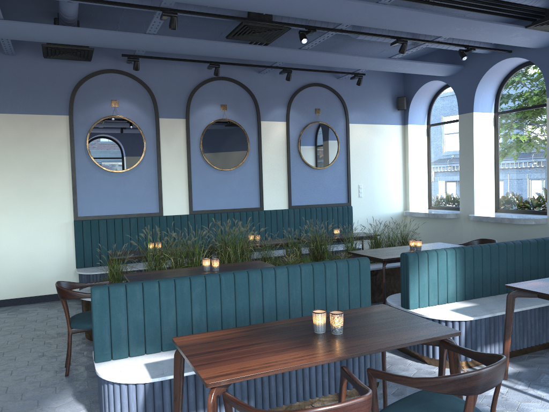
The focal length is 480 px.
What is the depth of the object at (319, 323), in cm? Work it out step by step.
Opposite edges: (319, 309), (319, 333)
Physical size ~ 13.6 cm
Size in the image = 333 - 309 = 24 px
Distance from the camera = focal length * physical size / size in the image = 480 * 13.6 / 24 = 272.0 cm
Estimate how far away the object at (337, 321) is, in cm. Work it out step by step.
Opposite edges: (336, 310), (337, 334)
Physical size ~ 13.5 cm
Size in the image = sqrt((337 - 336)**2 + (334 - 310)**2) = 24 px
Distance from the camera = focal length * physical size / size in the image = 480 * 13.5 / 24 = 270.0 cm
